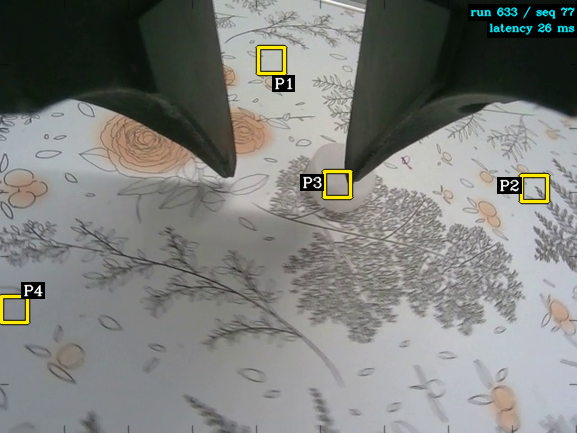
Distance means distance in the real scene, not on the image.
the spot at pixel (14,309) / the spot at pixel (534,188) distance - 26.4 centimetres
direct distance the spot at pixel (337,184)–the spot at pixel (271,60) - 9.1 centimetres
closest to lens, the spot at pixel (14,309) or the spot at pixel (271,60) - The spot at pixel (14,309)
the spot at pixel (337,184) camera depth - 16.9 centimetres
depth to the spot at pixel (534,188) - 21.5 centimetres
